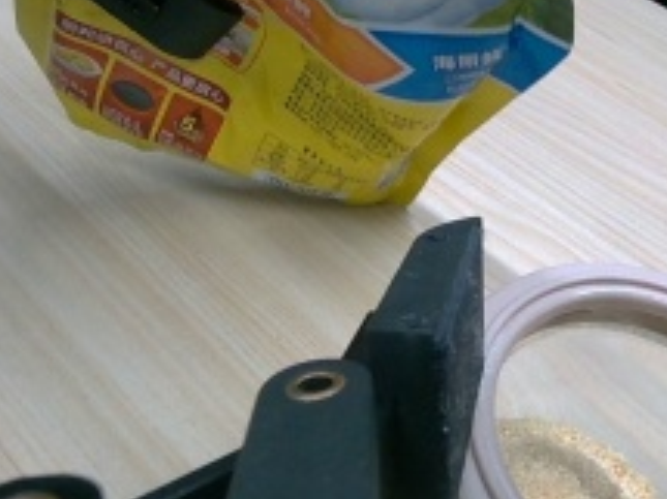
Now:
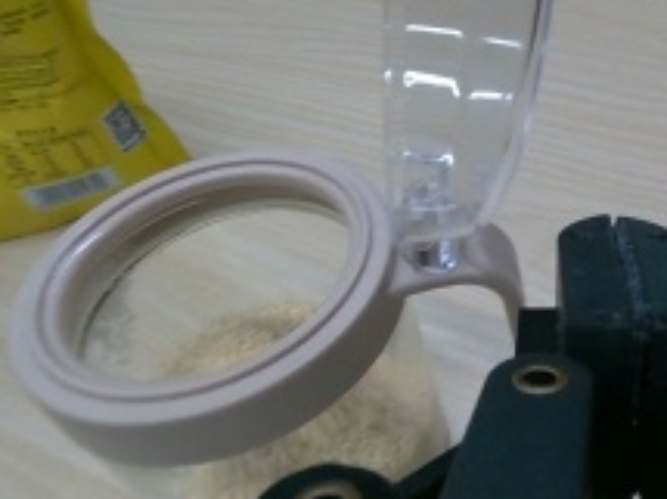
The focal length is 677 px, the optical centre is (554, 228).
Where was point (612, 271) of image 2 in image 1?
on the gripper
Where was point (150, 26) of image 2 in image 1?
hidden
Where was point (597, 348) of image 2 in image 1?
on the gripper
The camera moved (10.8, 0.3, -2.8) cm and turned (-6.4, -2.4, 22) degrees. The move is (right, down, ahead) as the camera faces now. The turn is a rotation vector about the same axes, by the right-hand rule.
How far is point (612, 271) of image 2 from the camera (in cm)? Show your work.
In image 1: it moves with the camera, so can't triangulate
Depth by eye ≈ 9.4 cm
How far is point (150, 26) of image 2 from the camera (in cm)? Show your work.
In image 1: hidden, so can't triangulate
Depth by eye ≈ 42.5 cm
